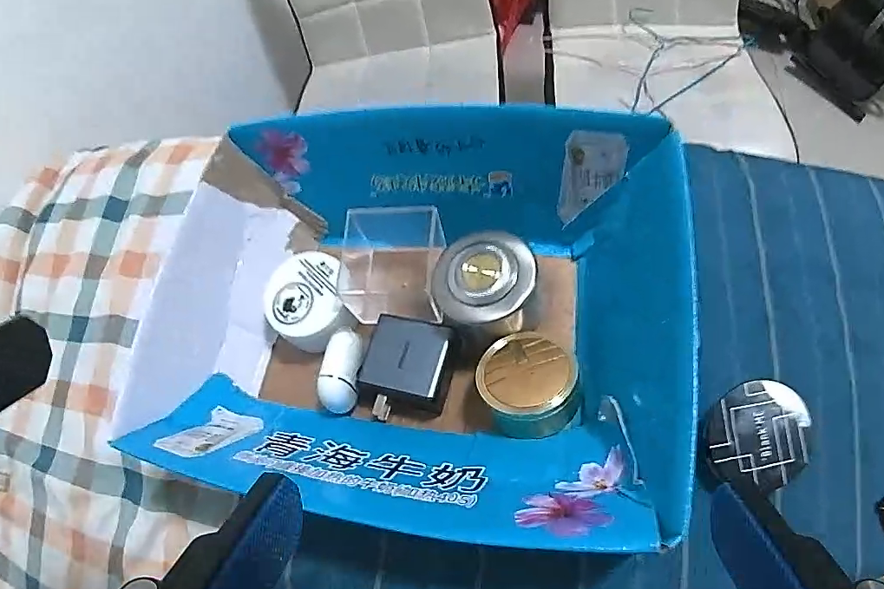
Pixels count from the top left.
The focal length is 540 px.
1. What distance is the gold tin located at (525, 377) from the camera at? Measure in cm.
The camera is 33 cm from the gold tin located at (525, 377).
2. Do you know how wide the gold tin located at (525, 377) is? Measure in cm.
Somewhere near 6 cm.
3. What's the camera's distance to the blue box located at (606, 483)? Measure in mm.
Around 278 mm.
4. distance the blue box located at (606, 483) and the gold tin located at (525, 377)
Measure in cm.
Around 8 cm.
